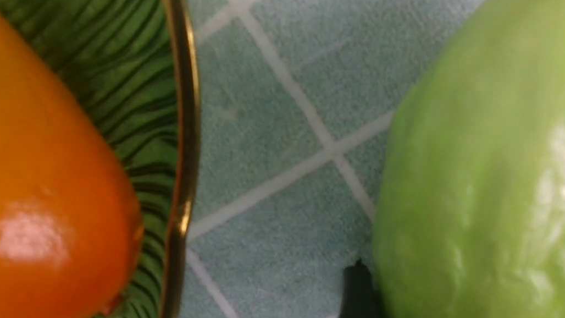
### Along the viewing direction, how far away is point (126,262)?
about 110 millimeters

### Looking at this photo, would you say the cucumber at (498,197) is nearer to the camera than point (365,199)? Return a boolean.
true

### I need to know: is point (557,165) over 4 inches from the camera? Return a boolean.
false

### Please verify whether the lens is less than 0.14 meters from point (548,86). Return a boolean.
true

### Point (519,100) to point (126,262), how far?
about 84 millimeters

